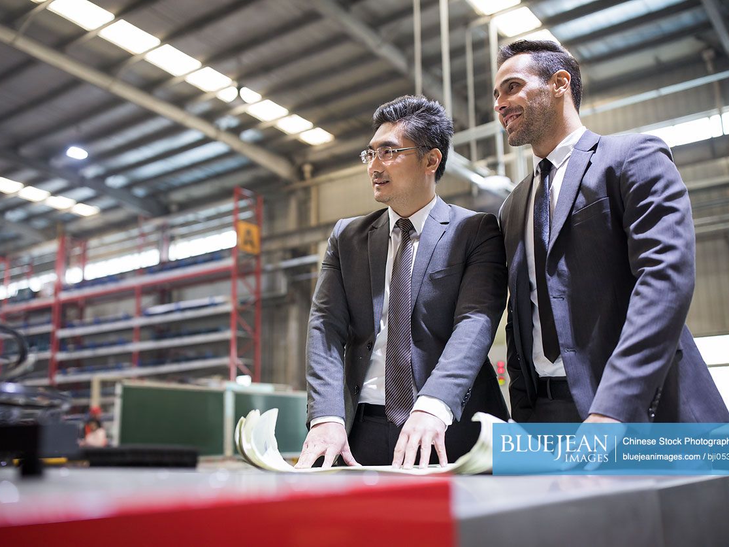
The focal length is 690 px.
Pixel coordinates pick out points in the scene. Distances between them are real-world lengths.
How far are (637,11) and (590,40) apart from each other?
71 cm

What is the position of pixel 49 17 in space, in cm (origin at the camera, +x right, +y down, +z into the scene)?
(-424, -344, 923)

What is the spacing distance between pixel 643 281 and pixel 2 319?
63.9 feet

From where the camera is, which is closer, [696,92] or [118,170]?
[696,92]

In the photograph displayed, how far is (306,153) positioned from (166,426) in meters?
7.03

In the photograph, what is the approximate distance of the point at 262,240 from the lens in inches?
563

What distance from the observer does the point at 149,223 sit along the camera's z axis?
15.4 m

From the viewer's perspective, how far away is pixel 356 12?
9367mm

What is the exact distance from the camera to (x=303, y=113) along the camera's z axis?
11876 mm

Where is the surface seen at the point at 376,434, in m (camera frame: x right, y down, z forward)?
(0.03, 0.34, 1.47)

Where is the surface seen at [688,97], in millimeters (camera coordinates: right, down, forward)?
(4697, -2555, 10075)

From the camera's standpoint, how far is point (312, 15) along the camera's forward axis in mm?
9256

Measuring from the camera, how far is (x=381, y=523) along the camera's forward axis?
1.06 ft

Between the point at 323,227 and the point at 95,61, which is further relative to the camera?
the point at 323,227

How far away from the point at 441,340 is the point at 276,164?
486 inches

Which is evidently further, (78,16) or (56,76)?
(56,76)

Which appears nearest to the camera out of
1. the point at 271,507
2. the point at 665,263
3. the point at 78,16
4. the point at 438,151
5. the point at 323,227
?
the point at 271,507

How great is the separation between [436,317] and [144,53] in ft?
31.2

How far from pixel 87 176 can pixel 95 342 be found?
4314 mm

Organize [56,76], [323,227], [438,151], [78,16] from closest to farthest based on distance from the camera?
[438,151] → [78,16] → [56,76] → [323,227]

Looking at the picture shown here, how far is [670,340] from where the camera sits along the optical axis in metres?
1.08

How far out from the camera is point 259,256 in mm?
13999

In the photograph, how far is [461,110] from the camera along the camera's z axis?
11.4 meters
